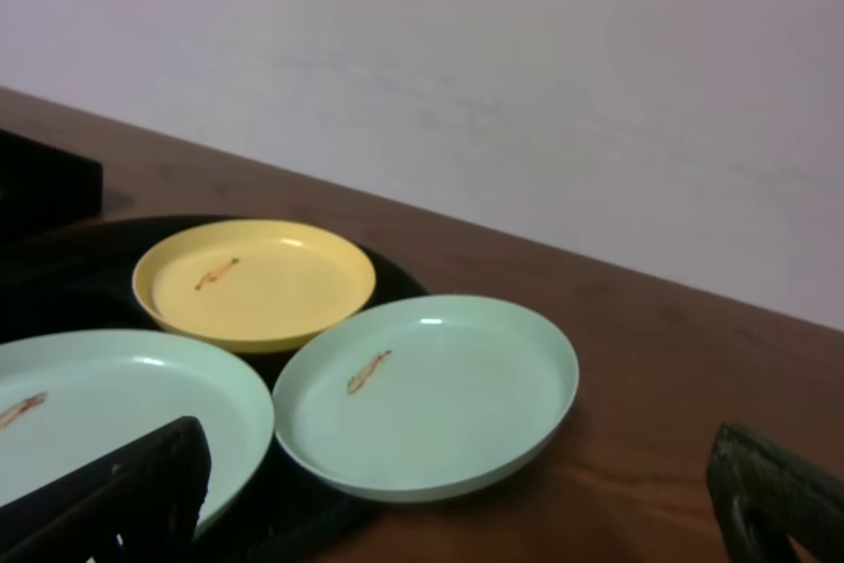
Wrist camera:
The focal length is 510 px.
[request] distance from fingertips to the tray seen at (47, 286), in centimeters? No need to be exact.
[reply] 42 cm.
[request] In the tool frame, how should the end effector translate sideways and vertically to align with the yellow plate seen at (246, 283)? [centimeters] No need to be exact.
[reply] 17 cm left, 11 cm down.
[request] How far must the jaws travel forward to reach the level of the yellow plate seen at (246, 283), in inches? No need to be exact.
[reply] 12 in.
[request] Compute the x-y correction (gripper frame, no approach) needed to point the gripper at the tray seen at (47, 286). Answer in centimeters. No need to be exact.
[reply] 31 cm left, 9 cm down.
